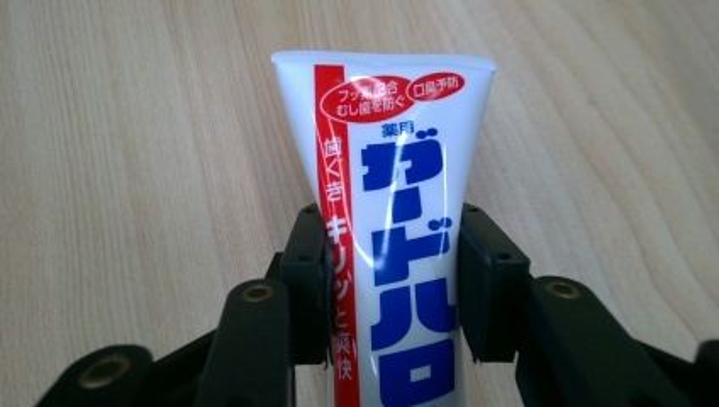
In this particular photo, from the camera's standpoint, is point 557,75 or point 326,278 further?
point 557,75

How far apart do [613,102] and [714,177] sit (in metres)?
0.045

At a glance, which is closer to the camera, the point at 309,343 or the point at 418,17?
the point at 309,343

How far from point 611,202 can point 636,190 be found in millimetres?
11

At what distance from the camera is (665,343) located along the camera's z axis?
12.6 centimetres

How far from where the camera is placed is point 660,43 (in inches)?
5.76

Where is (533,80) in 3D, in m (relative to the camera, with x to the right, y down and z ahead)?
(0.068, -0.048, 0.144)

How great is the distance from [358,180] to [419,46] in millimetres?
93

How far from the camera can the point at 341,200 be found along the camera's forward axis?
79mm

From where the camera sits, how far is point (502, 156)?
13.8 centimetres

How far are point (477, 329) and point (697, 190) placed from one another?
0.122 metres

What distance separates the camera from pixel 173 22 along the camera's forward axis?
0.493 ft

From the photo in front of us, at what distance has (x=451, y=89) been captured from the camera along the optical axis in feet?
0.254

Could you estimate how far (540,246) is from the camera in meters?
0.132

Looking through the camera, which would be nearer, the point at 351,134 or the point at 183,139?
the point at 351,134

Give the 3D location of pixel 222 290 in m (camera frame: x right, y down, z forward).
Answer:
(-0.048, 0.031, 0.131)

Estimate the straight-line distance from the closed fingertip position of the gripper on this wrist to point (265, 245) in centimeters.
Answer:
4.8

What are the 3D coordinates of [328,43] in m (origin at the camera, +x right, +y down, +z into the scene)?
(-0.012, -0.064, 0.148)

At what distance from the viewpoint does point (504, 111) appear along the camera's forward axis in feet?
0.464

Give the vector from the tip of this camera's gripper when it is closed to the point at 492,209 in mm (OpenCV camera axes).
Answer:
(40, -4, 22)

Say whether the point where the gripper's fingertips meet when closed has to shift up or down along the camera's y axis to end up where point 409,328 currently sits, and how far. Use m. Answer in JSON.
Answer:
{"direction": "down", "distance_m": 0.020}

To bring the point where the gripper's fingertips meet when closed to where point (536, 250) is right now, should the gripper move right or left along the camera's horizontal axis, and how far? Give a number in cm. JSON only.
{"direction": "right", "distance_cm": 5.5}

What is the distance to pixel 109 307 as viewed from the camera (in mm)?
130

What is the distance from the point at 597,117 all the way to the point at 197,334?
168 mm

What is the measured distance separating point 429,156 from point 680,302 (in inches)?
4.67
